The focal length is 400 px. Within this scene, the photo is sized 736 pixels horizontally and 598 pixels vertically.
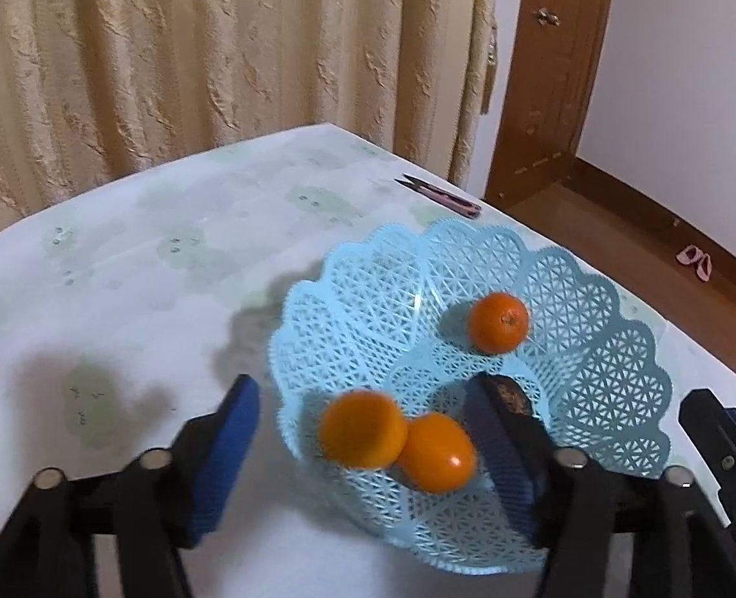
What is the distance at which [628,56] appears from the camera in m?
1.506

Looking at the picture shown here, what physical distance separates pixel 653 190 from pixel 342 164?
2196 millimetres

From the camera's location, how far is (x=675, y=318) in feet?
4.589

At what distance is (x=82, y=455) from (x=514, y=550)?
22.8 cm

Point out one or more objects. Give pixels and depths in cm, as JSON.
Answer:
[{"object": "basket", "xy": [593, 342], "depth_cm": 22.3}]

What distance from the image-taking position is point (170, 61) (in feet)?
1.657

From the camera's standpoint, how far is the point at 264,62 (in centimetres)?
63.3

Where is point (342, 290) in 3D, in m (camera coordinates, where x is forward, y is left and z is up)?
(0.234, 0.015, 0.005)

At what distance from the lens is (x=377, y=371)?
0.765ft

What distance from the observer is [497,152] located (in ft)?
4.803

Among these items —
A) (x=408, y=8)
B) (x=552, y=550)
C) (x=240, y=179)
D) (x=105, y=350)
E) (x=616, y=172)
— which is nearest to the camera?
(x=552, y=550)

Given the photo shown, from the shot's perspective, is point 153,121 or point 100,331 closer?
point 100,331

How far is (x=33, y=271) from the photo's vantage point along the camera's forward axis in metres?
0.273

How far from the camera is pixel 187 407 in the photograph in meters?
0.209

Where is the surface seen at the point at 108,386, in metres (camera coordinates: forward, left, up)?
(0.210, 0.165, -0.058)

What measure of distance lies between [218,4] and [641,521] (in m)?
0.652

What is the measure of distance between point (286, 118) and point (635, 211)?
2.118 meters
